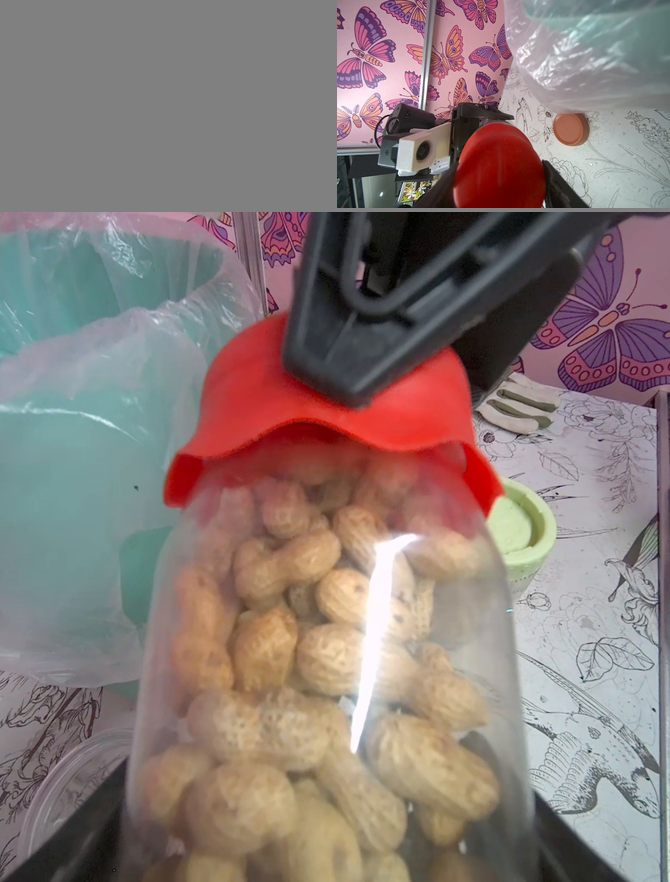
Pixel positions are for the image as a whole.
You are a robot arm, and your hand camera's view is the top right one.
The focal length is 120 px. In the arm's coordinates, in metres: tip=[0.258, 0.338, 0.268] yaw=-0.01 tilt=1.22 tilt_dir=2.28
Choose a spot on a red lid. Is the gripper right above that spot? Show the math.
Red lid: pixel (499, 165)
Where the gripper would land: (626, 156)
Offset right in the image: about 0.024 m, ignoring height (the point only appears left of the landing spot because of the viewpoint)
Offset up in the image: about 0.006 m, ignoring height (the point only appears below the landing spot because of the viewpoint)
Image right, in the arm's axes = (cos(yaw), sin(yaw)) = (cos(-0.01), sin(-0.01)) = (1.000, -0.010)
Image up, in the arm's axes = (-sin(yaw), cos(yaw)) = (0.010, 1.000)
Move = offset right * image right + offset up * image up = 0.024 * (1.000, -0.010) + 0.006 * (0.010, 1.000) = (0.024, 0.006) m
New position = tip + move = (0.258, 0.338) + (0.024, 0.006) = (0.282, 0.344) m
Length of the move = sqrt(0.024^2 + 0.006^2) = 0.025 m
Lined up (within 0.02 m)? 0.025 >= 0.02, so no
